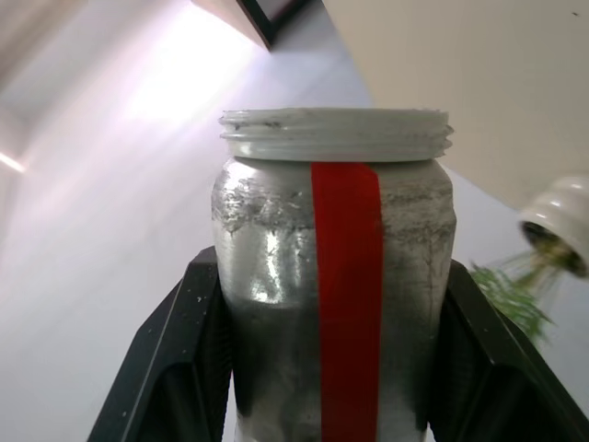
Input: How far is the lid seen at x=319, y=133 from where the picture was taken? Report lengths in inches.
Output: 2.3 inches.
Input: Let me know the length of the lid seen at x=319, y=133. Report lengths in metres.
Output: 0.041 metres.
